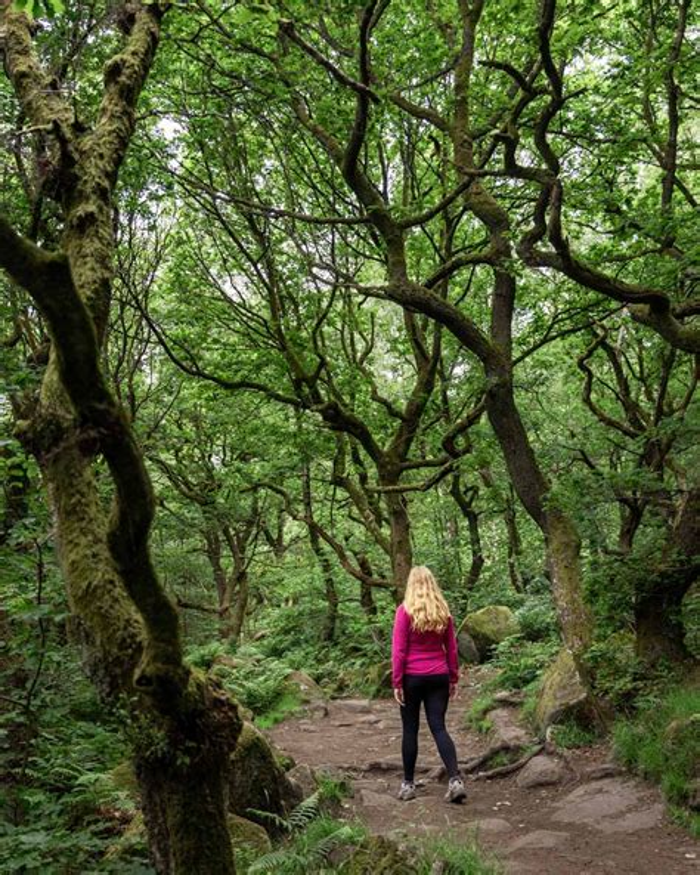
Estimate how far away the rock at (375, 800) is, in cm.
701.2
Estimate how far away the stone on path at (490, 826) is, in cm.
593.0
